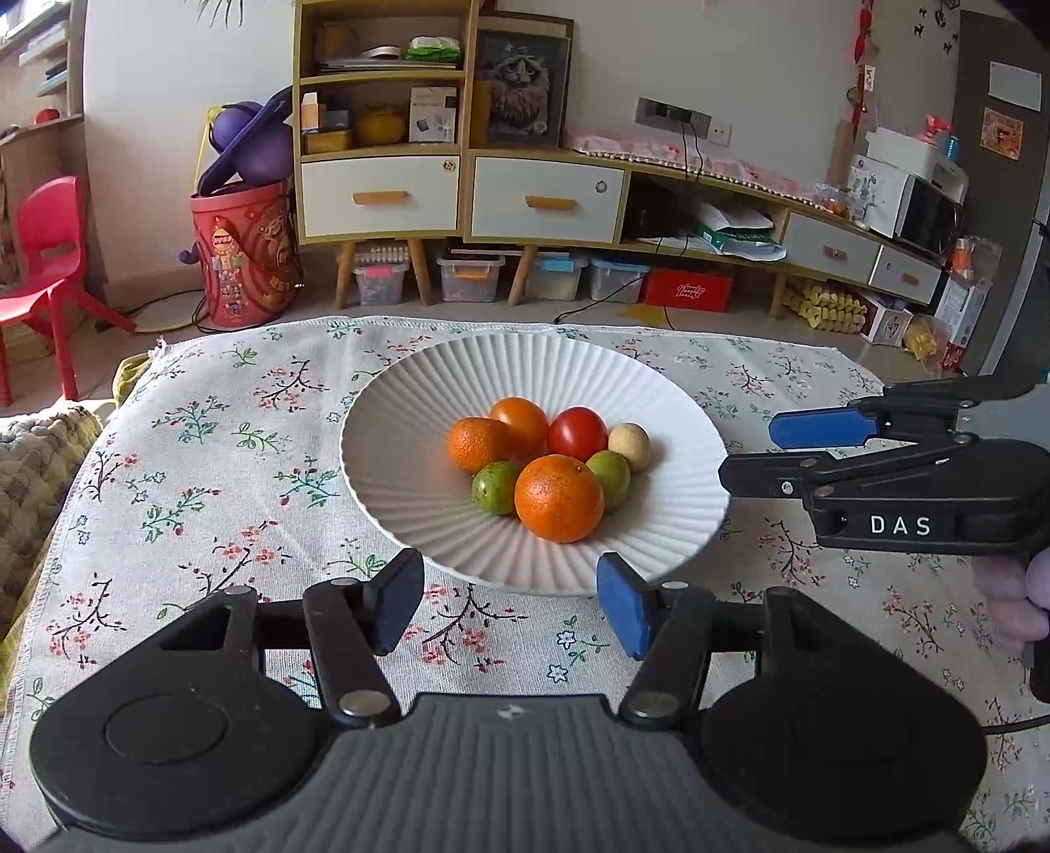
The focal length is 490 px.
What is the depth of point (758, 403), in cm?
39.2
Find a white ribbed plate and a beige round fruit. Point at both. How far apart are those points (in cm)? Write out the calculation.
White ribbed plate: at (419, 420), depth ≈ 28.3 cm
Beige round fruit: at (630, 446), depth ≈ 26.3 cm
Difference in the image plane ≈ 12.0 cm
Depth difference = 28.3 - 26.3 = 2.0 cm
Straight-line distance = √(difference in the image plane² + depth difference²) = √(12.0² + 2.0²) = 12.2 cm
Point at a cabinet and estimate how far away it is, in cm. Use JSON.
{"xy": [461, 163], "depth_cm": 95.0}
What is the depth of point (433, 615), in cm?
21.0
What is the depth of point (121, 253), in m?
1.073
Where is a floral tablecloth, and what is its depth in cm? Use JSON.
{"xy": [197, 459], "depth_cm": 26.3}
